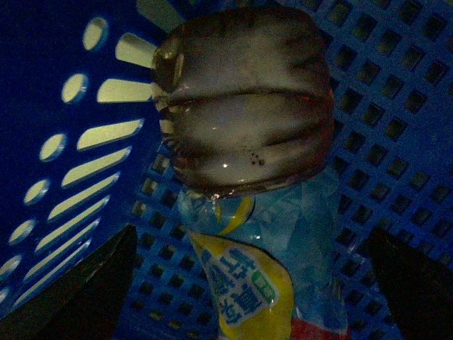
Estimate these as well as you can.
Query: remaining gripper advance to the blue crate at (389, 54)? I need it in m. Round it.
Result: 0.07 meters
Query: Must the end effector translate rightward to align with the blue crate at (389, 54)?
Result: Yes
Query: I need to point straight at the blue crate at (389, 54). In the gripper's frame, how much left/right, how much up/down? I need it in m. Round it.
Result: Right 0.07 meters, up 0.05 meters
